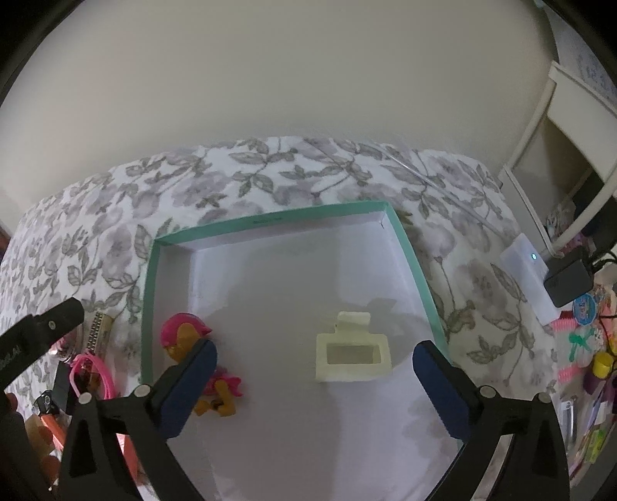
Of the teal-rimmed box at (270,221) and the cream holder at (352,353), the more remote from the camera is the teal-rimmed box.
From the pink-helmeted figurine at (186,333) to the cream holder at (352,353) it is 0.112 metres.
The z-distance from the camera to the pink-helmeted figurine at (186,333) is 0.140 metres.
The distance from the camera to pixel (152,337) is 0.157 metres.
The distance from the camera to pixel (389,219) comes out to 0.216 metres.
Pixel (445,454) sits 0.130 metres from the camera.
The estimated depth of pixel (193,235) from the camera is 0.199 metres.
The z-distance from the camera to pixel (312,379) is 0.165 metres.
